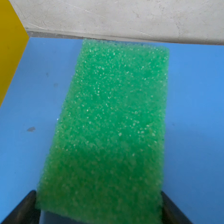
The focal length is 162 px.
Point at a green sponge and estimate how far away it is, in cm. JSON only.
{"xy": [108, 135], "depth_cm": 10.1}
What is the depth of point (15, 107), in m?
0.136
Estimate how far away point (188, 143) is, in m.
0.111
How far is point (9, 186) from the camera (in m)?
0.110
